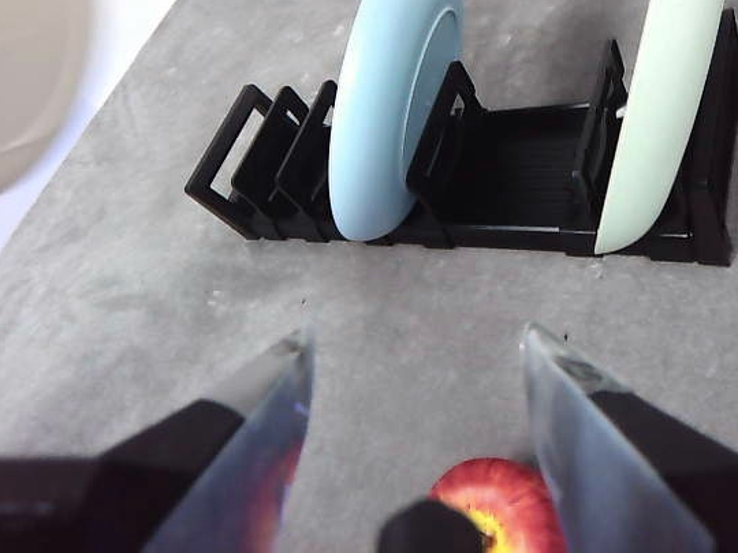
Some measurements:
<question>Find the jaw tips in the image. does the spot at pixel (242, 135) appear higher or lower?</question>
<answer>In the image, the spot at pixel (242, 135) appears higher than the jaw tips.</answer>
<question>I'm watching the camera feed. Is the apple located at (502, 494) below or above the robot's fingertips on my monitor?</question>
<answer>In the image, the apple located at (502, 494) is below the robot's fingertips.</answer>
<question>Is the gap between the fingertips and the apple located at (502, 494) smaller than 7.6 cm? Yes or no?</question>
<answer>No.</answer>
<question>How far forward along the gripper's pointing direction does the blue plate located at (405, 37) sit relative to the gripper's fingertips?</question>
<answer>Roughly 21.7 cm ahead of the tips.</answer>
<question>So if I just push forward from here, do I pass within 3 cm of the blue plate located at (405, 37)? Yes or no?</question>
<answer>No.</answer>
